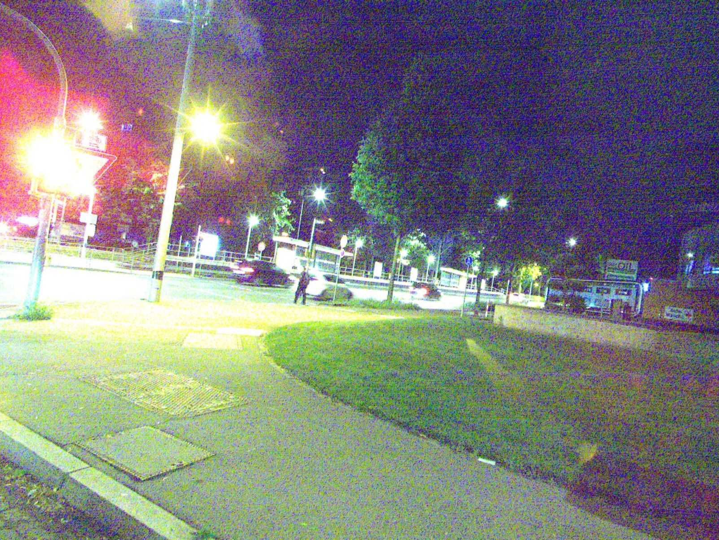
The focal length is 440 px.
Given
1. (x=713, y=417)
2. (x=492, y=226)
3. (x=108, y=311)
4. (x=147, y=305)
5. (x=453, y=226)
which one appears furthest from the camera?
(x=492, y=226)

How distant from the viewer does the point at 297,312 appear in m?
15.1

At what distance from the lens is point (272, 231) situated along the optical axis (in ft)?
188

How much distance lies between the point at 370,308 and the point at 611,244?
232 ft

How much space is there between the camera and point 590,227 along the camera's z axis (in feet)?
228

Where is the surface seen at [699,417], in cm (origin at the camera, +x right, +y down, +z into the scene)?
(367, 153, 456)

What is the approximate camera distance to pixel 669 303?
54.0 metres

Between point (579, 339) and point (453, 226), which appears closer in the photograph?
point (579, 339)

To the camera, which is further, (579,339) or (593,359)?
(579,339)

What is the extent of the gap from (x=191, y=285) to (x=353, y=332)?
16511 mm

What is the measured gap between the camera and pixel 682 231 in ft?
177

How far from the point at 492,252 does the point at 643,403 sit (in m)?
30.3

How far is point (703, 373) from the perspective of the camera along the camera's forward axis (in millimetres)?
5821

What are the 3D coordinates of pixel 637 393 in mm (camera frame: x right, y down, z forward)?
(3336, 1419, 5117)

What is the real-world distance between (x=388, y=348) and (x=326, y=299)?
19.9 m

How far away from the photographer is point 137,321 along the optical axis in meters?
9.58

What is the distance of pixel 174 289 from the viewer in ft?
66.1

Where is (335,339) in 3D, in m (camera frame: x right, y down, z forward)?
(-0.44, 1.22, 8.07)

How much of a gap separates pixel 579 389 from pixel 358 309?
1534 cm

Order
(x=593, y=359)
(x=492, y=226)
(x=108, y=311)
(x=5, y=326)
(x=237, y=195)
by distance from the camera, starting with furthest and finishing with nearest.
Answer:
1. (x=237, y=195)
2. (x=492, y=226)
3. (x=108, y=311)
4. (x=5, y=326)
5. (x=593, y=359)

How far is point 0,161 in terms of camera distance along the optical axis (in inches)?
1740

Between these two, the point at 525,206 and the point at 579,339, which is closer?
the point at 579,339

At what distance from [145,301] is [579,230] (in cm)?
5781
